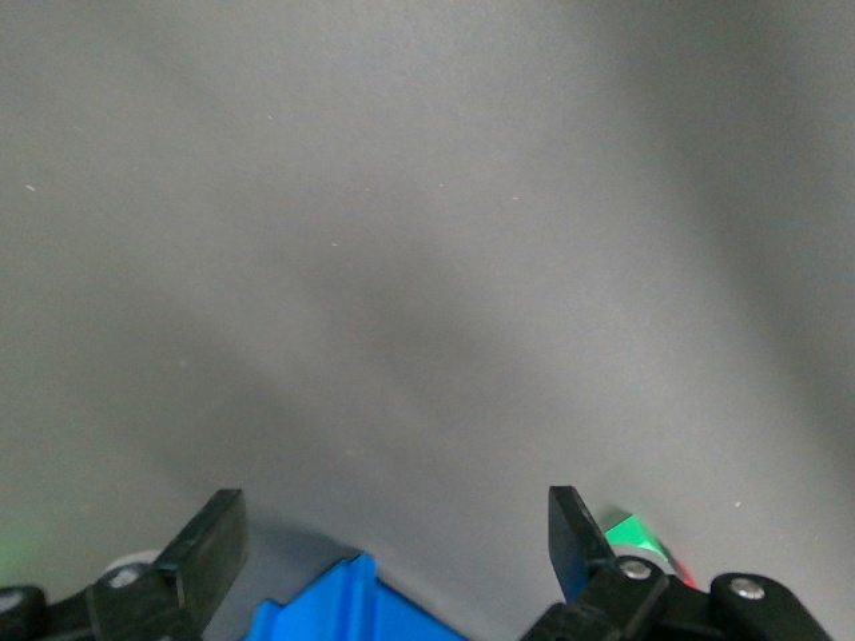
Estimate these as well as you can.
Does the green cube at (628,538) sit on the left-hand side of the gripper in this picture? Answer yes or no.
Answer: no
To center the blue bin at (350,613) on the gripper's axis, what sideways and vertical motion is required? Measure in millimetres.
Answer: Go 60 mm to the left and 208 mm down.
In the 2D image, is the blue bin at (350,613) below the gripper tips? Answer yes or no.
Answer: Yes.
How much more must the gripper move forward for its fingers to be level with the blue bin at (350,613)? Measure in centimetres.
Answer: 26.0 cm more.
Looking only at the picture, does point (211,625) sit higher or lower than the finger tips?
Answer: In the picture, point (211,625) appears lower than the finger tips.
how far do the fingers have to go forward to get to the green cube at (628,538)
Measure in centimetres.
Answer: That'd be 30.5 cm.
